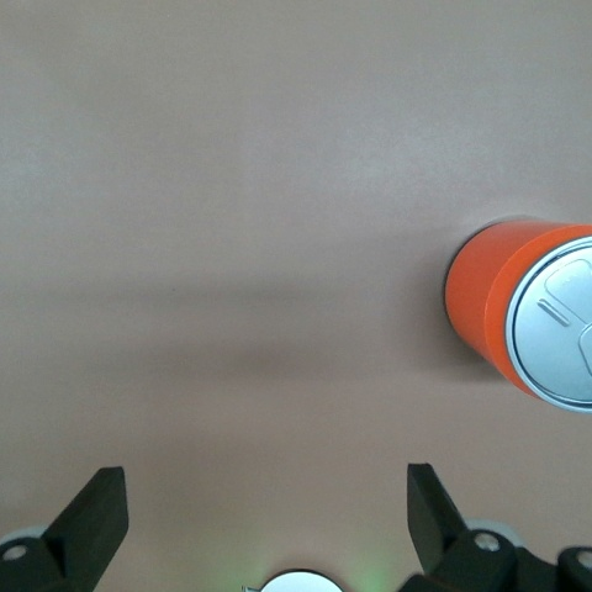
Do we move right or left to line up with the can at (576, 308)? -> right
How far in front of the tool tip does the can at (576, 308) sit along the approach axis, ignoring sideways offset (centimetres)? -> 25.9
